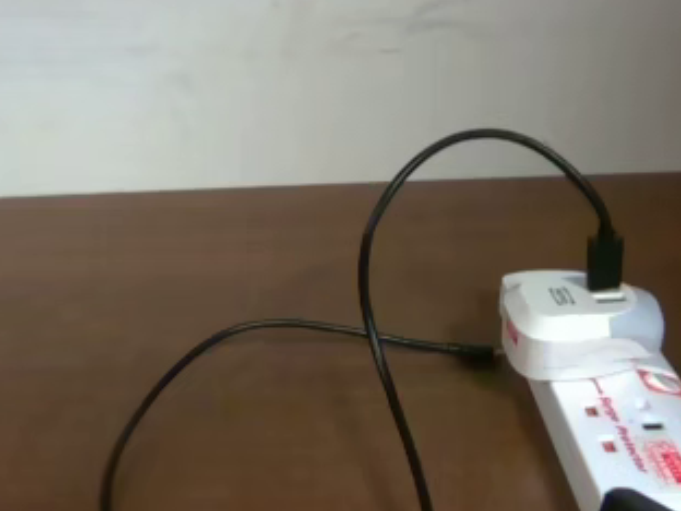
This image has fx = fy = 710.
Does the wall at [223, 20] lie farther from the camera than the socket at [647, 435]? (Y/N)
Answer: Y
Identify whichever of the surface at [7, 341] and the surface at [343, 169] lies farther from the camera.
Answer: Checking the surface at [7, 341] against the surface at [343, 169], the farther from the camera turns out to be the surface at [343, 169].
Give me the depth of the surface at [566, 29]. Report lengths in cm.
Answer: From the viewpoint of this photo, the surface at [566, 29] is 59 centimeters away.
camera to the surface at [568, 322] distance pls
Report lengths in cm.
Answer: The distance between the camera and the surface at [568, 322] comes out to 35 centimeters.
